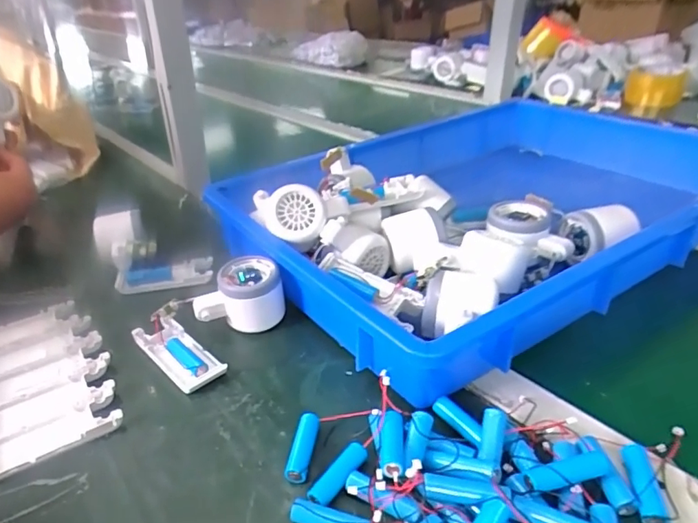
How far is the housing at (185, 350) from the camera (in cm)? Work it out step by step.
Opposite edges: (134, 328), (201, 388)
Actual size ~ 8.0 cm
Size in the image = sqrt((201 - 134)**2 + (388 - 328)**2) = 90 px
Focal length ~ 510 px
Distance = focal length * actual size / size in the image = 510 * 8.0 / 90 = 45.3 cm
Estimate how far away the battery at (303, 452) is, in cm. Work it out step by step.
Opposite edges: (311, 412), (293, 483)
Actual size ~ 5.1 cm
Size in the image = sqrt((311 - 293)**2 + (483 - 412)**2) = 73 px
Distance = focal length * actual size / size in the image = 510 * 5.1 / 73 = 35.6 cm
